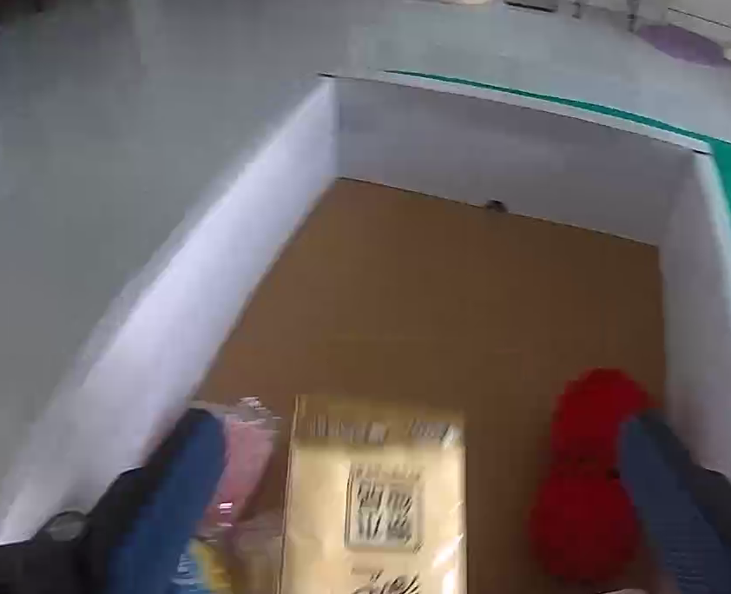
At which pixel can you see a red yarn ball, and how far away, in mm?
[582,480], 244 mm

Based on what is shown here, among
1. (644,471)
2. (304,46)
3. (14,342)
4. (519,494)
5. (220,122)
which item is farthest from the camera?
(304,46)

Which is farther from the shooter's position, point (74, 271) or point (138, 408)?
point (74, 271)

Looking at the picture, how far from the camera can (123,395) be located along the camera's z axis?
0.23 metres

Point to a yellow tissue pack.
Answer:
[375, 528]

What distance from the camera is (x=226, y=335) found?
0.34 meters

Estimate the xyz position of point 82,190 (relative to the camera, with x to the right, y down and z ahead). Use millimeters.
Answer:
(-918, -324, 1529)

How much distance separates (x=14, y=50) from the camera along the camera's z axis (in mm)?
2421

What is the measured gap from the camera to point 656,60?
1.86 metres

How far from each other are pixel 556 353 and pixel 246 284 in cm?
20.7

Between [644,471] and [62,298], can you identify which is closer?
[644,471]

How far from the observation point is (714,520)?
0.208 feet

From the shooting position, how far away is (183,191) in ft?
4.89

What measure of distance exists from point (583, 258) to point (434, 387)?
16.3 cm

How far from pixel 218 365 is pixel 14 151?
2.01 meters

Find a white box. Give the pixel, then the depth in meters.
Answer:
[291,159], 0.354 meters

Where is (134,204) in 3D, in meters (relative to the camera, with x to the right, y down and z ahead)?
(-0.693, -0.263, 1.472)

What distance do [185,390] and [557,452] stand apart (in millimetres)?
213

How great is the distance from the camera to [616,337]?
334 mm

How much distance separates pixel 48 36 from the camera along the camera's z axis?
248.6cm
